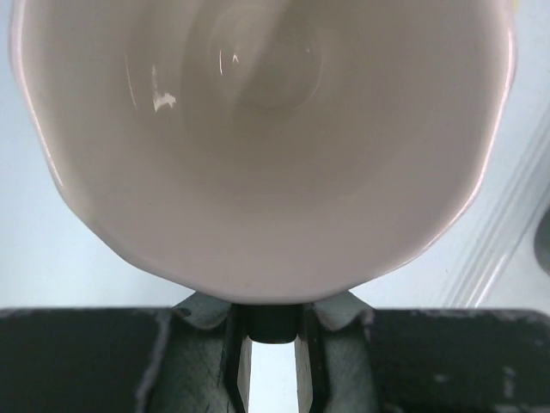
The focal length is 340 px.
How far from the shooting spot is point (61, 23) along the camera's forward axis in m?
0.07

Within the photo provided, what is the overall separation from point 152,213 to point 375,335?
0.208 feet

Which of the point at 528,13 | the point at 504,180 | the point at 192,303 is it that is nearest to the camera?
the point at 192,303

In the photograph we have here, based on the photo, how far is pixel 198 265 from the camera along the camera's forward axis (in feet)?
0.25

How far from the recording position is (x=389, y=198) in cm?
8.5

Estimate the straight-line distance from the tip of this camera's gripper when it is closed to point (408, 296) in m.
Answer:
0.20

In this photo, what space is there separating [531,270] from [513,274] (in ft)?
0.05

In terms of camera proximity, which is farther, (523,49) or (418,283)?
(418,283)

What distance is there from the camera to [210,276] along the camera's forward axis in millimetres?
75

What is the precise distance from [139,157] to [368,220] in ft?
0.20

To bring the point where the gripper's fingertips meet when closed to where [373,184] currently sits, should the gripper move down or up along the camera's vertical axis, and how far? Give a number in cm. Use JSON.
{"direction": "up", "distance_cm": 2.4}

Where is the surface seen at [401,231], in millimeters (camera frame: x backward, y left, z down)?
(-81, -30, 5)

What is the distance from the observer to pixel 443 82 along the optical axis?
0.268 ft

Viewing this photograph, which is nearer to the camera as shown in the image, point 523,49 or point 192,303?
point 192,303

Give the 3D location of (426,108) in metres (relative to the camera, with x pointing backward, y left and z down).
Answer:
(-0.085, -0.038, -0.025)

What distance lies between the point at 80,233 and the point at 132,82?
225mm

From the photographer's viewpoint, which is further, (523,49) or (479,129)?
(523,49)

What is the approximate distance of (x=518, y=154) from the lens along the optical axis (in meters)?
0.27

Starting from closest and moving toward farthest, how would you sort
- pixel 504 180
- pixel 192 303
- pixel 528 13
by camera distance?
pixel 192 303 → pixel 528 13 → pixel 504 180

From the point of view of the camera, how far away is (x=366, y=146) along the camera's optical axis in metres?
0.10

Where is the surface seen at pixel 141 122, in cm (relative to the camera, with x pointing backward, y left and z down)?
(-9.0, 3.7, -2.3)

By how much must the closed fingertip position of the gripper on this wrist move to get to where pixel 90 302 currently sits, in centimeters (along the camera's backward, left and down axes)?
(-14.0, 16.1, 6.3)

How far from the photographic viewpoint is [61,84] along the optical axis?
0.07 m

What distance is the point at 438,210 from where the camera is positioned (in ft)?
0.26

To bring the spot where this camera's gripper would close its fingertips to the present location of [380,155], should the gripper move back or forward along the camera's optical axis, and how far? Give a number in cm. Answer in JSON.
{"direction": "back", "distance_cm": 5.8}
